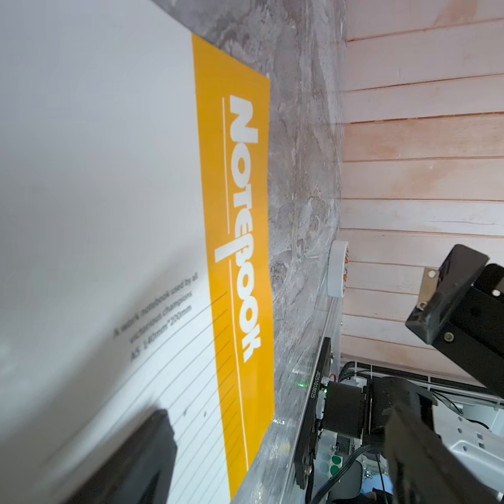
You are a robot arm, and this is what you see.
Depth to the yellow-and-white cover at (x=76, y=130), please. [millimetres] Reply in plain English. In this image, the depth of the yellow-and-white cover at (x=76, y=130) is roughly 64 mm.
Gripper-to-yellow-and-white cover at (x=76, y=130) alignment offset, please. [millimetres] Reply in plain English. For a straight-on approach to the yellow-and-white cover at (x=76, y=130), shift the end effector 46 mm to the left and 83 mm up.
